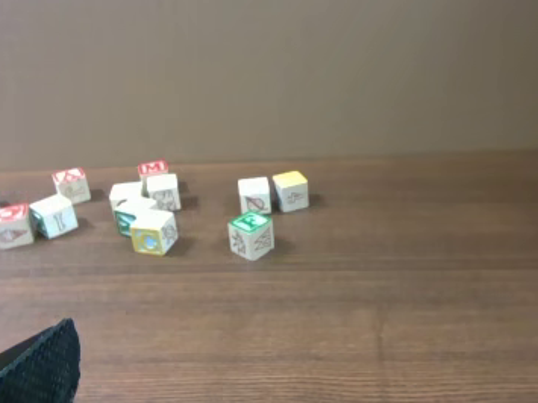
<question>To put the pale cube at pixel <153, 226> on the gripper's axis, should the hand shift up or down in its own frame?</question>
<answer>Go down.</answer>
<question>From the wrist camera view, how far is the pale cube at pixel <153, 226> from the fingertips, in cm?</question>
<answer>The gap is 38 centimeters.</answer>
